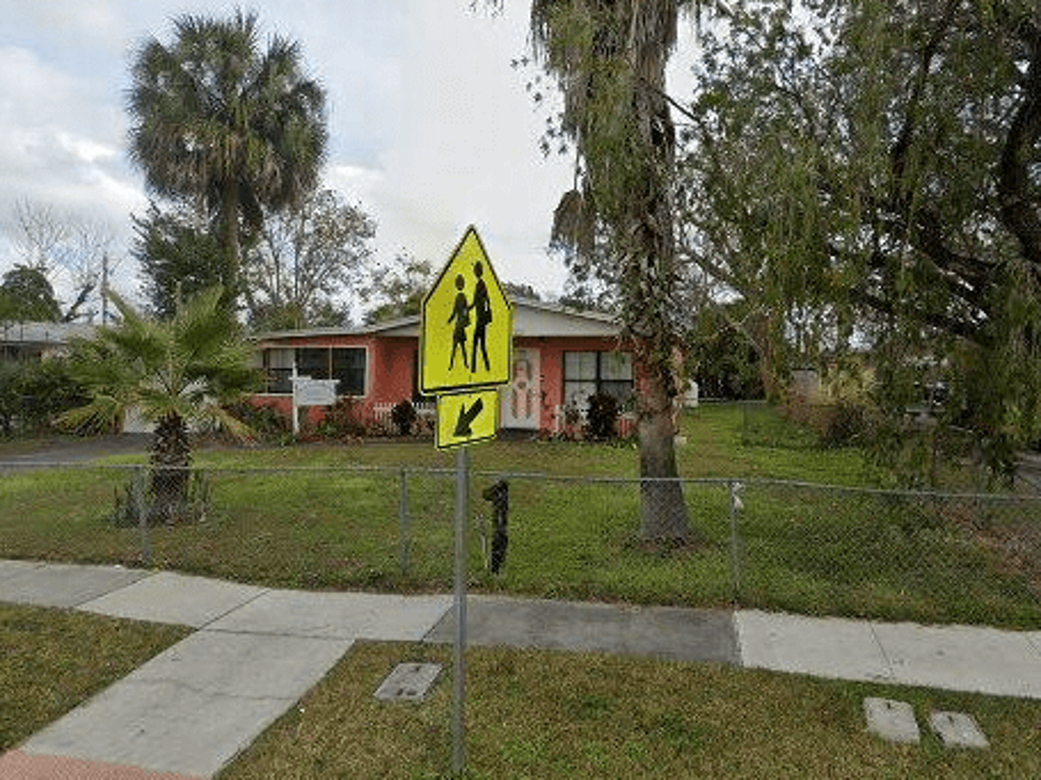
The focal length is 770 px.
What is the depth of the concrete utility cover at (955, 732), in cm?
417.2
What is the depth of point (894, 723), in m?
4.28
